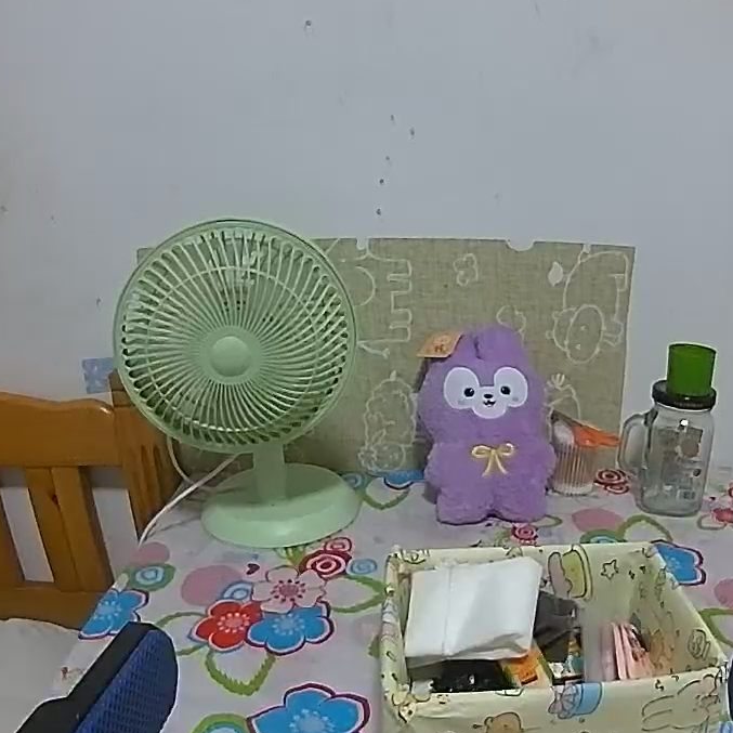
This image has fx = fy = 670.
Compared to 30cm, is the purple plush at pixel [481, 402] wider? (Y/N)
N
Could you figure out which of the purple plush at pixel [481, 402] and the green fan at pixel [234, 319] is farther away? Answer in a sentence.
Between the purple plush at pixel [481, 402] and the green fan at pixel [234, 319], the object deeper in the scene is the purple plush.
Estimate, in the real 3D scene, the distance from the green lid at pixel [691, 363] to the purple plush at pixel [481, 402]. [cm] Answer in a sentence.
The distance separating the green lid at pixel [691, 363] and the purple plush at pixel [481, 402] is roughly 22.8cm.
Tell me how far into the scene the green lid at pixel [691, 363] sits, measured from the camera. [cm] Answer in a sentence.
The camera sees the green lid at pixel [691, 363] at a depth of 66.6cm.
